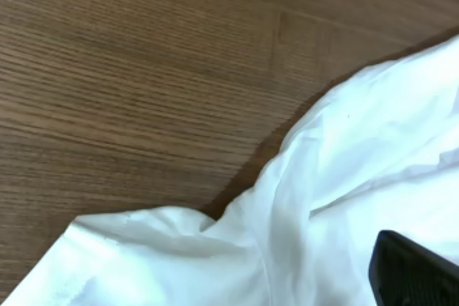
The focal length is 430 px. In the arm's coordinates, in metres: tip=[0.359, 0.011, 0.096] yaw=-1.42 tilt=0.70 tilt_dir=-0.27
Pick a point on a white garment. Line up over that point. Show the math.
White garment: pixel (434, 153)
Where the gripper would land: (90, 212)
Gap right in the picture ≈ 0.210 m
Gap up in the picture ≈ 0.032 m
Picture right, in the arm's axes = (cos(yaw), sin(yaw)) = (cos(-1.42), sin(-1.42)) = (0.150, -0.989)
Picture up, in the arm's axes = (-sin(yaw), cos(yaw)) = (0.989, 0.150)
Move = gap right × picture right + gap up × picture up = 0.210 × (0.150, -0.989) + 0.032 × (0.989, 0.150) = (0.063, -0.203) m
New position = tip + move = (0.359, 0.011) + (0.063, -0.203) = (0.422, -0.192) m
Length of the move = √(0.063² + (-0.203)²) = 0.213 m
Lined up before the move (within 0.02 m)? 0.213 ≥ 0.02, so no
